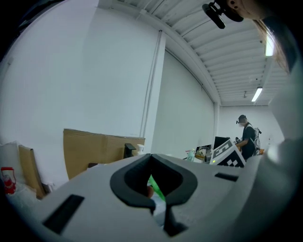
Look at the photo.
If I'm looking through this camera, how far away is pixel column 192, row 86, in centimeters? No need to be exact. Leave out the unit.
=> 154
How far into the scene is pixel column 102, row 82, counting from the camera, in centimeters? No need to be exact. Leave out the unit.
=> 43
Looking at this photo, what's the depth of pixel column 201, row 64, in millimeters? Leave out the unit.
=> 1400
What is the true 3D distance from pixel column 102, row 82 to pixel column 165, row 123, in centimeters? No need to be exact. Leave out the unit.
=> 87
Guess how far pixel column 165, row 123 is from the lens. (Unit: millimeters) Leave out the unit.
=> 1016
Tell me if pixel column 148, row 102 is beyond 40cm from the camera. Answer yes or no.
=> yes
